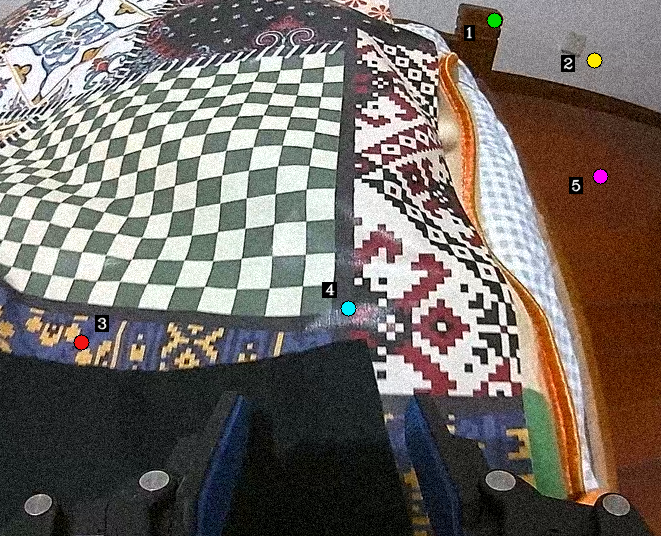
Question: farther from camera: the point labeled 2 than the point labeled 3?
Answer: Yep

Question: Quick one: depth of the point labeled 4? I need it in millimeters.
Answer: 166 mm

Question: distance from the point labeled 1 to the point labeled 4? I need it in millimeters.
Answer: 602 mm

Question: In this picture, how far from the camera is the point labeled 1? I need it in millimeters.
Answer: 520 mm

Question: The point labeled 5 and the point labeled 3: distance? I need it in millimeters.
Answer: 1329 mm

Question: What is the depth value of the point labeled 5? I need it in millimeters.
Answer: 1033 mm

